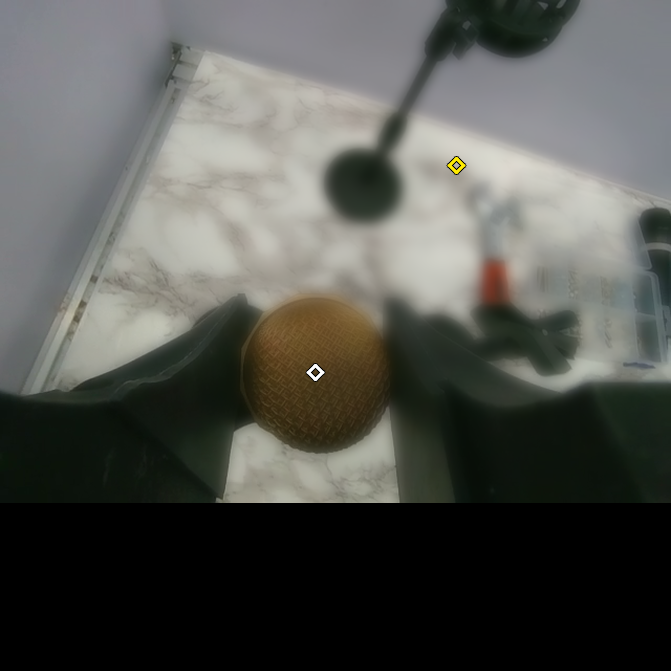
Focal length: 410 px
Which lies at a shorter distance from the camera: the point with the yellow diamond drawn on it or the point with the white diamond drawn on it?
The point with the white diamond drawn on it.
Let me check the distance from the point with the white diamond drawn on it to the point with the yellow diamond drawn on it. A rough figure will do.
~564 millimeters.
